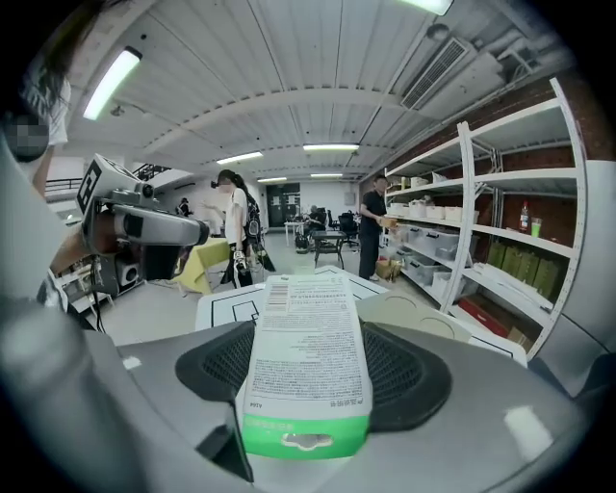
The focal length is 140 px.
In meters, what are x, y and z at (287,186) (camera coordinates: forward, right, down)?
(5.106, -0.752, -2.298)

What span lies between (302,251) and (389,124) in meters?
3.621

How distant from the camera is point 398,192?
2.226m

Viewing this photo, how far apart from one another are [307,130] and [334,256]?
2967mm

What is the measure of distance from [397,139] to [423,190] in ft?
7.234

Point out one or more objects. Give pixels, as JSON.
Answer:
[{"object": "package", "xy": [306, 371]}]

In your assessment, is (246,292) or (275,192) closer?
(246,292)

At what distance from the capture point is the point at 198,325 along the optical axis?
316 mm

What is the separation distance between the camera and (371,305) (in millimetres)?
334

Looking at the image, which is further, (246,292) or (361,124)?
(361,124)

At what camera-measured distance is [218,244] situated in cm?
147.5

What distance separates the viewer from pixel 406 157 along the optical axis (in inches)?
107.64

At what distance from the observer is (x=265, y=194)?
5442 millimetres

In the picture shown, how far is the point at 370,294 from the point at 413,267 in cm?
178.4

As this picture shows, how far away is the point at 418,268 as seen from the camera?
1.653m

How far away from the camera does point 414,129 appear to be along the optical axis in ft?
7.042

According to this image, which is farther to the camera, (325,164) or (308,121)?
(325,164)

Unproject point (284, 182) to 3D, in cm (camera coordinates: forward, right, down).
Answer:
(509.1, -86.2, -245.1)
